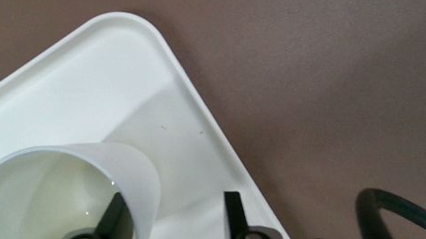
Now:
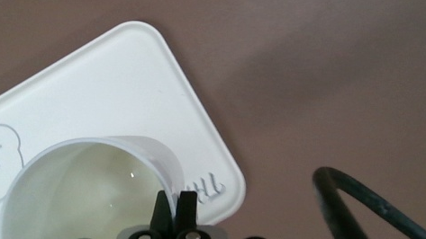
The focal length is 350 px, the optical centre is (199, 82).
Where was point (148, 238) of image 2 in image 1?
on the gripper
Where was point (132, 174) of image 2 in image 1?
out of view
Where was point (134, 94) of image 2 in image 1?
[121, 134]
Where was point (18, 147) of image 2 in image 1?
out of view
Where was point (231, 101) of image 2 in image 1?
[283, 140]
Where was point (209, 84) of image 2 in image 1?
[245, 114]
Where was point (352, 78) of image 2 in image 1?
out of view
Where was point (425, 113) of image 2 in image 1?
out of view
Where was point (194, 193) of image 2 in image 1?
on the gripper
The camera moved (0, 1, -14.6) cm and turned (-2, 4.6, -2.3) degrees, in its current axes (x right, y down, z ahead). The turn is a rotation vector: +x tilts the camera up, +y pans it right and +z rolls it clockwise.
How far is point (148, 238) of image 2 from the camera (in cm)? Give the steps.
Match in image 1: it moves with the camera, so can't triangulate
Depth ≈ 11.7 cm
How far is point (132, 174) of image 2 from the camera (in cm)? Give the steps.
Match in image 1: out of view, so can't triangulate
Depth ≈ 22.9 cm
